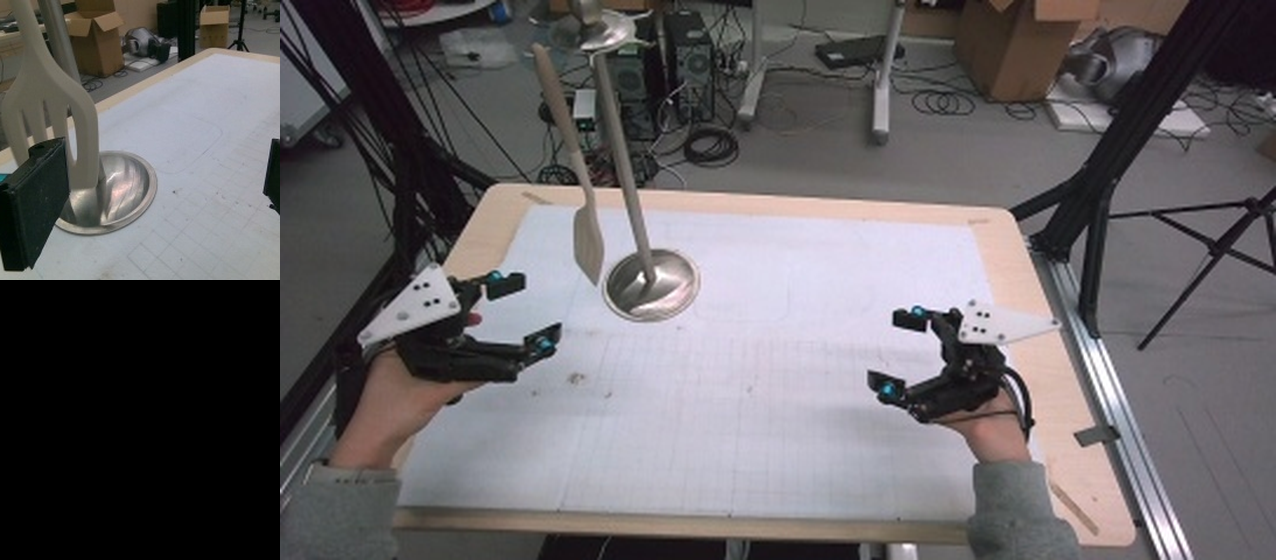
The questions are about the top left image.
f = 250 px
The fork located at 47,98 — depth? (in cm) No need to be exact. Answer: 19 cm.
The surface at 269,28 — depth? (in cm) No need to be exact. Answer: 321 cm.
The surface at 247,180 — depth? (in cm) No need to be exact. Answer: 32 cm.
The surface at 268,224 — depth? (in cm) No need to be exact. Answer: 27 cm.
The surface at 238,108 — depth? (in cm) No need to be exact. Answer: 46 cm.
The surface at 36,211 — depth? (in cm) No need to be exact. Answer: 7 cm.
